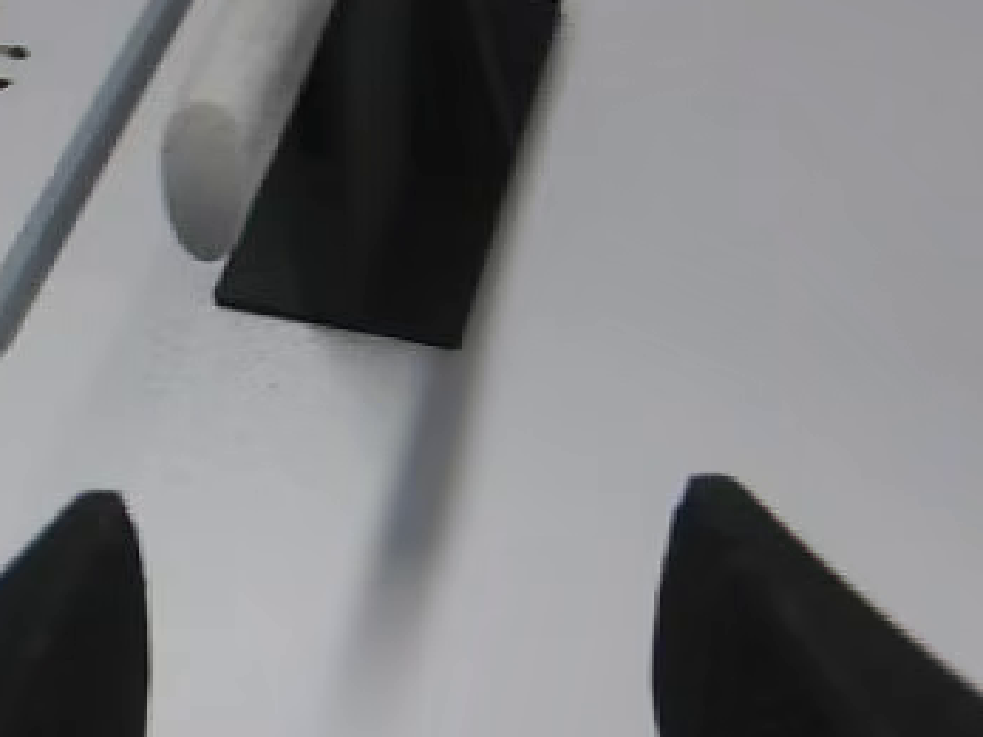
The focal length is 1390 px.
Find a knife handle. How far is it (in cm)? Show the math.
Location: (262, 49)
Edges: (219, 8), (316, 47)
Size in pixels = sqrt((316 - 219)**2 + (47 - 8)**2) = 105 px
Physical size ~ 2.2 cm
Depth = focal length * physical size / size in pixels = 1390 * 2.2 / 105 = 29.1 cm
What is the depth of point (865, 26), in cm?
49.1
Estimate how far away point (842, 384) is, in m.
0.41
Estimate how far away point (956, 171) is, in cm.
45.1
